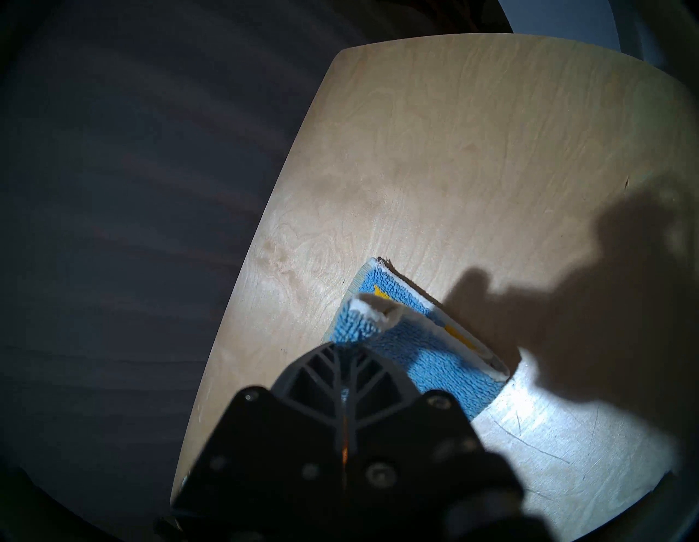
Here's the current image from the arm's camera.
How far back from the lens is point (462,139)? The depth of point (462,139) is 21.6 cm.
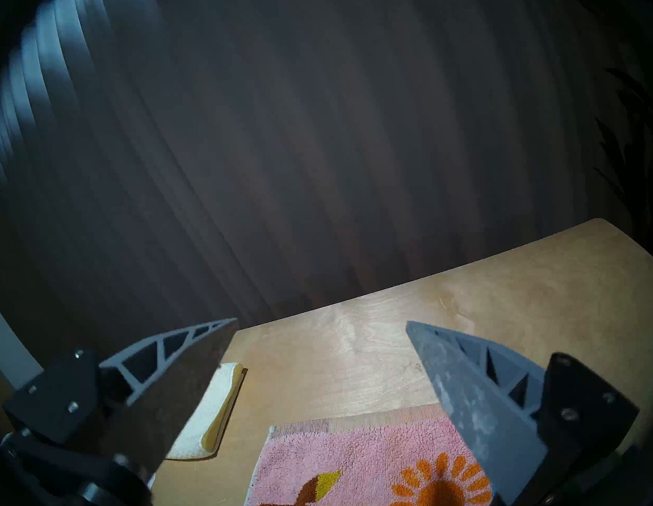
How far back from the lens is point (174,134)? The depth of point (174,134) is 91.2 cm.
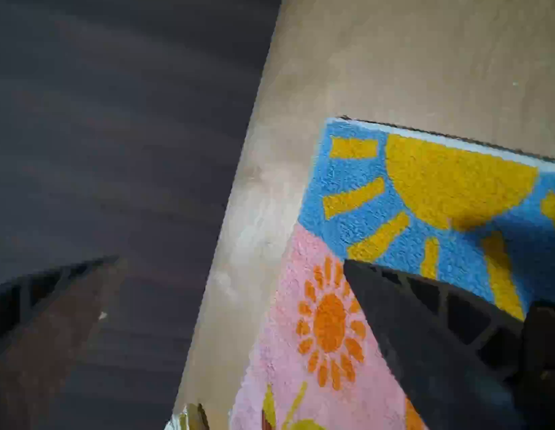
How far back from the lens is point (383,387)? The depth of point (383,387) is 20.5 cm.
